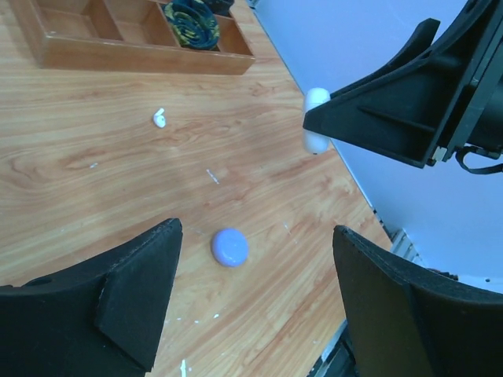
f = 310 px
The horizontal direction the round pale purple case at <229, 243> must move in the image to reach the white earbud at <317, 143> is right.
The vertical direction in the picture that takes the white earbud to the round pale purple case at <229, 243> is down.
the depth move for the round pale purple case at <229, 243> to reach the white earbud, relative to the camera, is closer
